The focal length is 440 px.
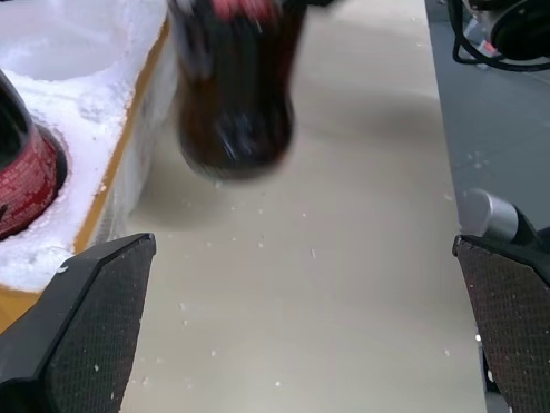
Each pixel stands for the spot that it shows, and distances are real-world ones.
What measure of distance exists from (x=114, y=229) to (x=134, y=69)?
0.082 metres

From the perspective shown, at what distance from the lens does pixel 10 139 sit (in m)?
0.144

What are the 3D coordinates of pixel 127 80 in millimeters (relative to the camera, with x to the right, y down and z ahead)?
(-68, -58, 203)

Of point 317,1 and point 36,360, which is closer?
point 36,360

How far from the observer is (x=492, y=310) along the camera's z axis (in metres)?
0.088

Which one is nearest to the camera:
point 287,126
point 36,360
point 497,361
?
point 36,360

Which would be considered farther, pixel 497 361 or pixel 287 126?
pixel 287 126

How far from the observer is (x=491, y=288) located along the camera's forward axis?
89mm

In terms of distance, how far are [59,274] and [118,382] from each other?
0.022 meters

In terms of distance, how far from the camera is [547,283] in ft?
0.238

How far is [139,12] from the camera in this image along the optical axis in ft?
0.777

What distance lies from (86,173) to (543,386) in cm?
16.1

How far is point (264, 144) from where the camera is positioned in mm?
185

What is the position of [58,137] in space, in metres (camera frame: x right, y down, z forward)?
(-0.090, -0.029, 0.181)

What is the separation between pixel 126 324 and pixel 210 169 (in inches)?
4.49

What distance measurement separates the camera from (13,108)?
14.4 cm

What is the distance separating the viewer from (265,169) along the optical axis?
0.637ft

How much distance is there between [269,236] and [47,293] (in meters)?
0.214

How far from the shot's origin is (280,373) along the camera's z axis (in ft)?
0.761

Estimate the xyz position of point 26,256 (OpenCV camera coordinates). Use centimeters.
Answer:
(-8.5, 1.7, 14.7)

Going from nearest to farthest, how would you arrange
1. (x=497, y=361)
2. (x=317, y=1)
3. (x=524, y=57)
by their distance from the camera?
(x=497, y=361) → (x=317, y=1) → (x=524, y=57)

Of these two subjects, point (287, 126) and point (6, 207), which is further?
point (287, 126)
